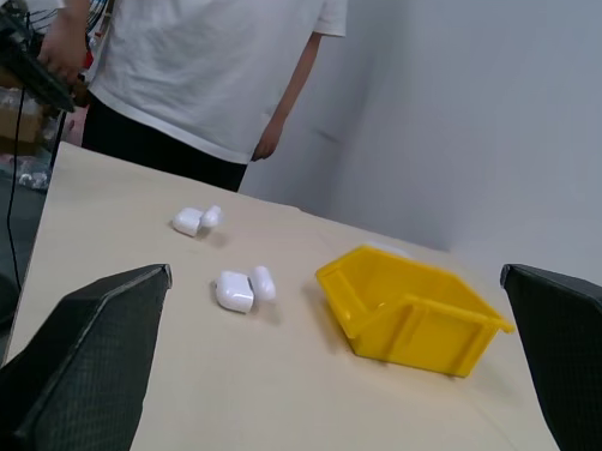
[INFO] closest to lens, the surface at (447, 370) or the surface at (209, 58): the surface at (447, 370)
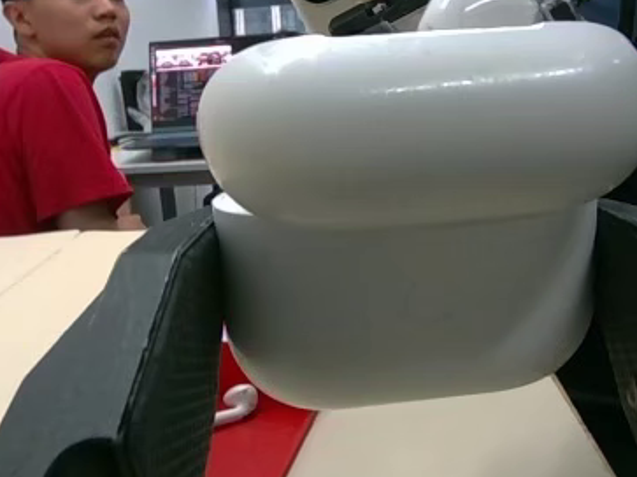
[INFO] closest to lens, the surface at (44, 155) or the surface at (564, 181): the surface at (564, 181)
